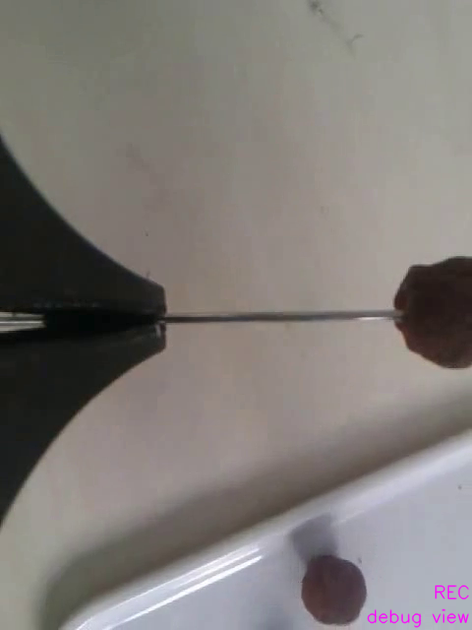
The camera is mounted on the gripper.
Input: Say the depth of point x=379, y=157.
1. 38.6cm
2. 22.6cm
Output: 2.
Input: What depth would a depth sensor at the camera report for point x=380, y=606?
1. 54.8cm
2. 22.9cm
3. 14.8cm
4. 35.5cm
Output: 2.
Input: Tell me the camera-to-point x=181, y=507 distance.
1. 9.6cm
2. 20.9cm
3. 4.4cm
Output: 2.
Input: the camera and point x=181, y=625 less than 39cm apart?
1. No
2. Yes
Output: 2.
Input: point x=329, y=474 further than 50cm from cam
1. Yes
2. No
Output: 2.
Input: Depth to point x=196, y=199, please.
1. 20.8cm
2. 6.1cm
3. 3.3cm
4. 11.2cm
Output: 1.
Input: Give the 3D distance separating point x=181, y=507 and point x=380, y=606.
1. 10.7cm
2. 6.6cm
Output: 1.
